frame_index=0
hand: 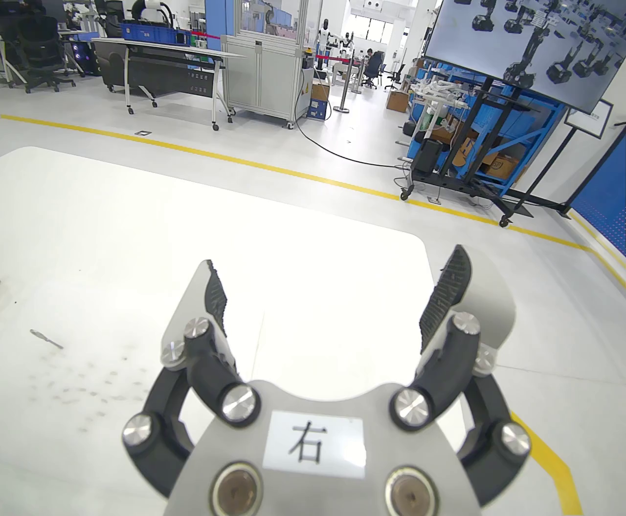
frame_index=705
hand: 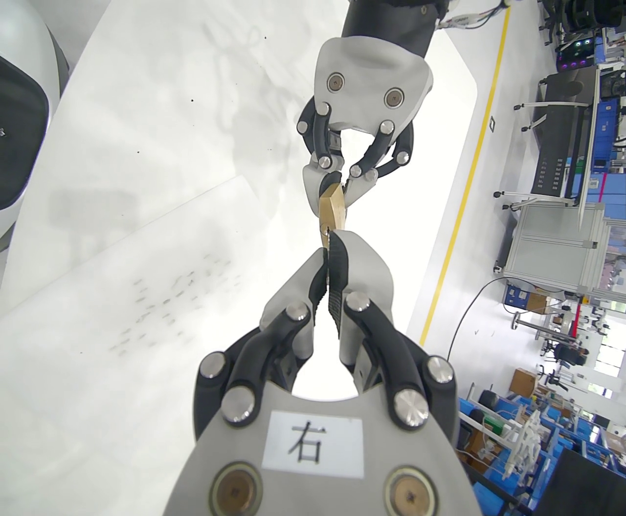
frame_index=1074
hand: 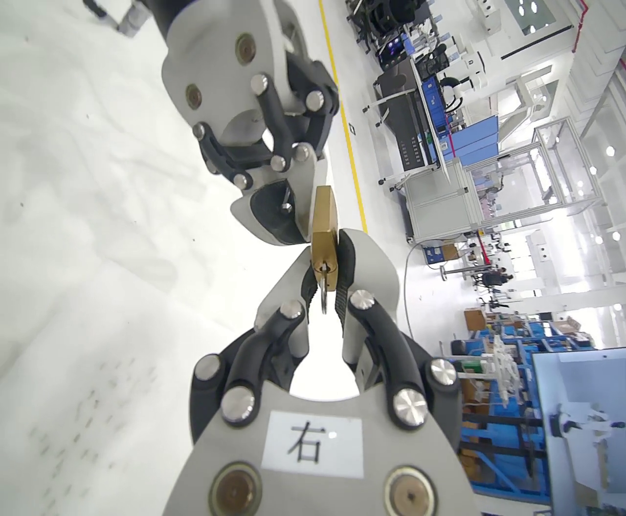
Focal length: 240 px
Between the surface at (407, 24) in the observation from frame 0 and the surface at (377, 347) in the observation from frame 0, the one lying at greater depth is the surface at (407, 24) in the observation from frame 0.
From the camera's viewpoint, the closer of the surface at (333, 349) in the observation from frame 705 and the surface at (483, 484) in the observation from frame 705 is the surface at (333, 349) in the observation from frame 705.
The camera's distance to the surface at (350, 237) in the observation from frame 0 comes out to 469 mm.
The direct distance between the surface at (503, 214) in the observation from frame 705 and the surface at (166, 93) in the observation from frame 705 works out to 3310 mm.
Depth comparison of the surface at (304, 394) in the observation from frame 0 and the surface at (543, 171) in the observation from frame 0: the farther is the surface at (543, 171) in the observation from frame 0.
